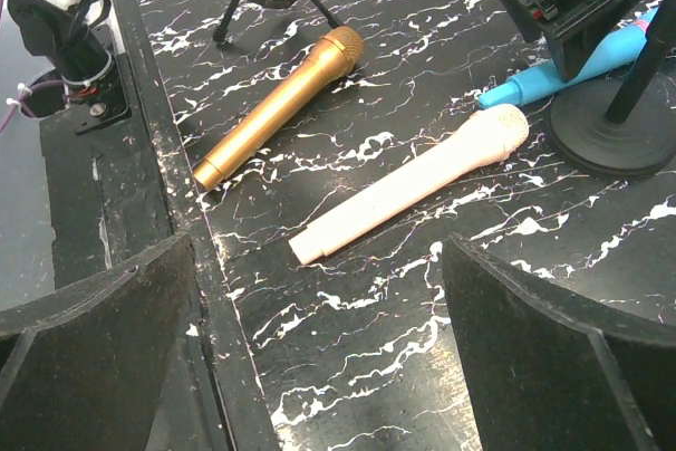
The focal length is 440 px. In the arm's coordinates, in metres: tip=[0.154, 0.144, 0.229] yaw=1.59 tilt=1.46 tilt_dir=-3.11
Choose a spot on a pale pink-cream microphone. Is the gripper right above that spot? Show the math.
Pale pink-cream microphone: at (495, 130)
Spot straight below the gripper: (362, 376)
Error right in the image ~ 0.128 m
Error up in the image ~ 0.184 m
Image right, in the arm's axes = (cos(yaw), sin(yaw)) = (cos(1.59), sin(1.59)) = (-0.019, 1.000)
Image up, in the arm's axes = (-sin(yaw), cos(yaw)) = (-1.000, -0.019)
Move = error right * image right + error up * image up = 0.128 * (-0.019, 1.000) + 0.184 * (-1.000, -0.019) = (-0.186, 0.125) m
Target = tip + move = (0.154, 0.144) + (-0.186, 0.125) = (-0.032, 0.269) m
Length of the move = sqrt((-0.186)**2 + 0.125**2) = 0.224 m
Lined up (within 0.02 m)? 0.224 >= 0.02, so no
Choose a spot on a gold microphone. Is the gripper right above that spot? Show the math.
Gold microphone: at (337, 51)
Spot straight below the gripper: (362, 376)
Error right in the image ~ -0.006 m
Error up in the image ~ 0.312 m
Image right, in the arm's axes = (cos(yaw), sin(yaw)) = (cos(1.59), sin(1.59)) = (-0.019, 1.000)
Image up, in the arm's axes = (-sin(yaw), cos(yaw)) = (-1.000, -0.019)
Move = error right * image right + error up * image up = -0.006 * (-0.019, 1.000) + 0.312 * (-1.000, -0.019) = (-0.312, -0.012) m
Target = tip + move = (0.154, 0.144) + (-0.312, -0.012) = (-0.158, 0.132) m
Length of the move = sqrt((-0.312)**2 + (-0.012)**2) = 0.312 m
Lined up (within 0.02 m)? 0.312 >= 0.02, so no
